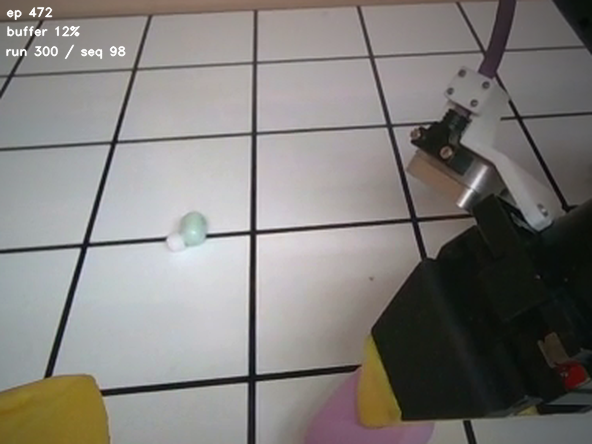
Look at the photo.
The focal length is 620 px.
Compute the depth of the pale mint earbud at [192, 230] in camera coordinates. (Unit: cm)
Roughly 37.6 centimetres
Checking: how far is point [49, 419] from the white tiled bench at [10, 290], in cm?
Roughly 30.7 centimetres
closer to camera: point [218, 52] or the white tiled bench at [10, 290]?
The white tiled bench at [10, 290]
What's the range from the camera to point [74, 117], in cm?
Roughly 48.5 centimetres
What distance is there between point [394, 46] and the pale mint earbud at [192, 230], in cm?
Roughly 27.0 centimetres
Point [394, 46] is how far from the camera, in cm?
Roughly 53.7 centimetres
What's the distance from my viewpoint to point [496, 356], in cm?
Roughly 20.9 centimetres
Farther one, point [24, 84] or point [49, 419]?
Point [24, 84]
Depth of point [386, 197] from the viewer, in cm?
Roughly 40.2 centimetres
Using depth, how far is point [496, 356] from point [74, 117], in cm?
Roughly 38.3 centimetres
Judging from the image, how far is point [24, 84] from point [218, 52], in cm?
Roughly 15.6 centimetres
